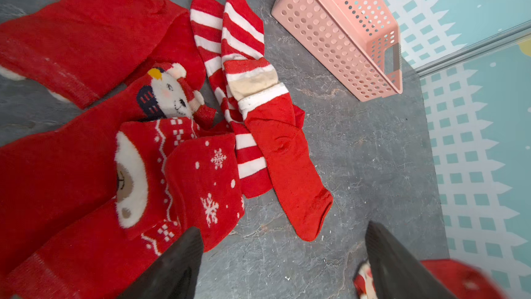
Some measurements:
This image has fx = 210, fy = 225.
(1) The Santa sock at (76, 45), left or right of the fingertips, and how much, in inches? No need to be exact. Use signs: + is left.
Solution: 6
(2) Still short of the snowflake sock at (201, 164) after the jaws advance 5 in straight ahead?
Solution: No
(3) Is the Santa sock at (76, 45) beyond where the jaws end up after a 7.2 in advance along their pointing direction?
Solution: No
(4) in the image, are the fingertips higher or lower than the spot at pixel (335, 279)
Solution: Higher
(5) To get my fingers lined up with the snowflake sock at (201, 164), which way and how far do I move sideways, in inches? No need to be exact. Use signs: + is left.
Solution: 3
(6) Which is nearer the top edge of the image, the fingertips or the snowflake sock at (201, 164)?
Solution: The snowflake sock at (201, 164)
